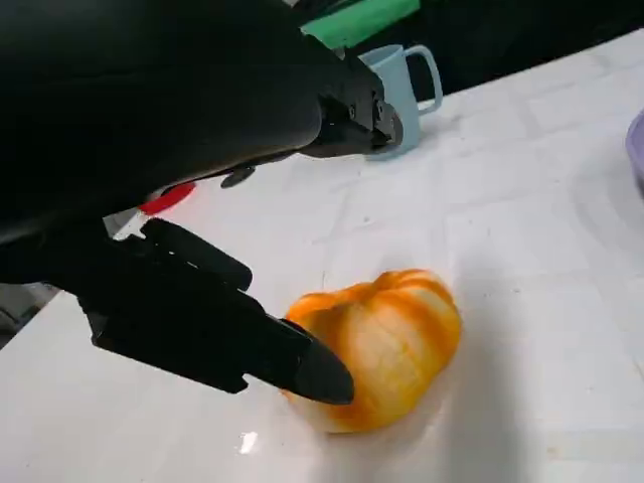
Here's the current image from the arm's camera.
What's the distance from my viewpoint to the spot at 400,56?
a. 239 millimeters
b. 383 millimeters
b
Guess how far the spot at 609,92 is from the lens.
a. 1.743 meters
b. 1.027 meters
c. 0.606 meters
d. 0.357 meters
d
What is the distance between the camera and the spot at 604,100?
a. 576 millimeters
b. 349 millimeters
b
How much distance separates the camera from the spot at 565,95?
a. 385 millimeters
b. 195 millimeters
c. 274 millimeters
a
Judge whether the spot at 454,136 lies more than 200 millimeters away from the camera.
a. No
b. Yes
b
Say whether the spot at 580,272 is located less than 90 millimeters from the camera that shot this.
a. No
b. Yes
a
